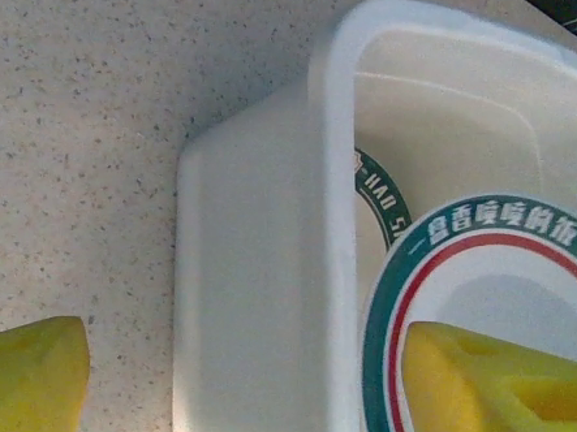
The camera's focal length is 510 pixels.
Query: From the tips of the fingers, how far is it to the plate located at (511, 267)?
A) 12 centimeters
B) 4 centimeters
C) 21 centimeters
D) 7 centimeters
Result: C) 21 centimeters
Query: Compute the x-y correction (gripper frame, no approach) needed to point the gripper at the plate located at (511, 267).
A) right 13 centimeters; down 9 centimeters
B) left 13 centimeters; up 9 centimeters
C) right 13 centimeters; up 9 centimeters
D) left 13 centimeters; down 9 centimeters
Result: A) right 13 centimeters; down 9 centimeters
